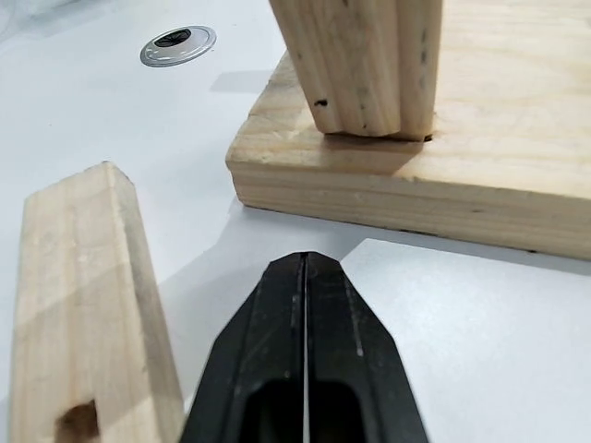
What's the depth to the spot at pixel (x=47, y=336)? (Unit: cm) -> 8 centimeters
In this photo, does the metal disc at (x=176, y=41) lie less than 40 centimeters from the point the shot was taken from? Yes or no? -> yes
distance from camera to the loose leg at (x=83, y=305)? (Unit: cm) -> 9 centimeters
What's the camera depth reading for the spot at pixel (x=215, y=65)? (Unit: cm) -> 19 centimeters
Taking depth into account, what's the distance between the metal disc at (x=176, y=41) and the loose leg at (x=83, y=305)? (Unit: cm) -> 22 centimeters
